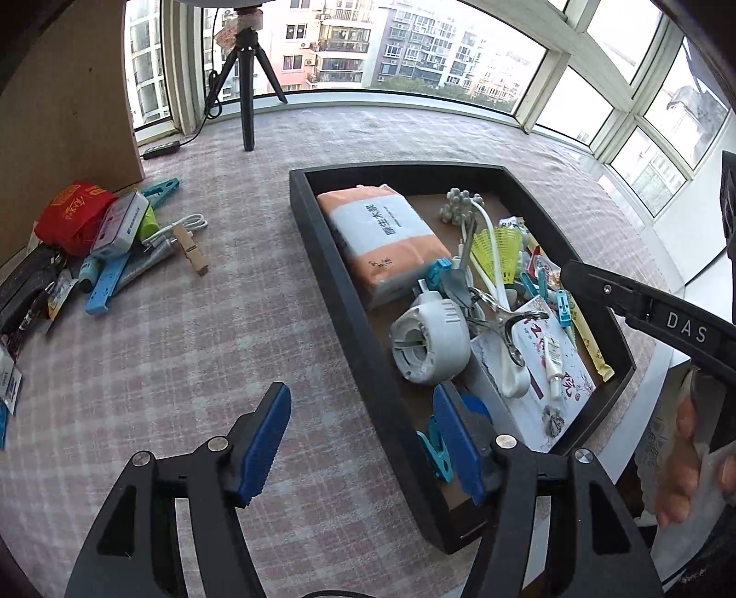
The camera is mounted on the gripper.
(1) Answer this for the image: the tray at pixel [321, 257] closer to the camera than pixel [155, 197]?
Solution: yes
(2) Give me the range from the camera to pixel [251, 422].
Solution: It's 8.5 cm away.
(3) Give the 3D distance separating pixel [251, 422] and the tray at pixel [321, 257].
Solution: It comes to 15.4 cm.
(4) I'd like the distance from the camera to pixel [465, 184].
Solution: Approximately 35.0 cm.
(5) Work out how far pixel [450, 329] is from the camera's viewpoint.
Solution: 18.6 cm from the camera.
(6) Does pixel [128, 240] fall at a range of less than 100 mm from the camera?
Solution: no
